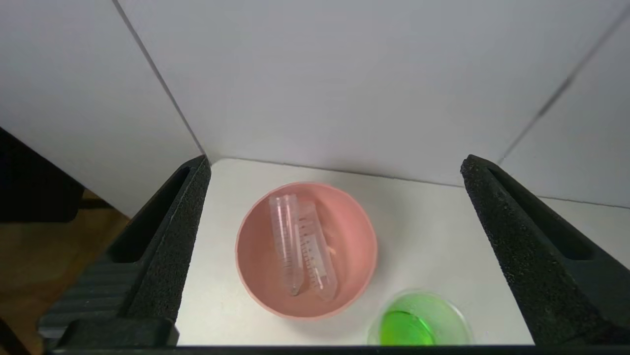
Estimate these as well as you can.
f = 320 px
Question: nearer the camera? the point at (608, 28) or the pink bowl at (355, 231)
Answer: point at (608, 28)

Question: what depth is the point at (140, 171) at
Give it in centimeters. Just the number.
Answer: 57.4

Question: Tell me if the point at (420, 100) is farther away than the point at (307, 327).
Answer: no

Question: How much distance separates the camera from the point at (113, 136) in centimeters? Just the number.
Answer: 47.2

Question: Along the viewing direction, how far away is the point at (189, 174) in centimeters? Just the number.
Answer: 10.6

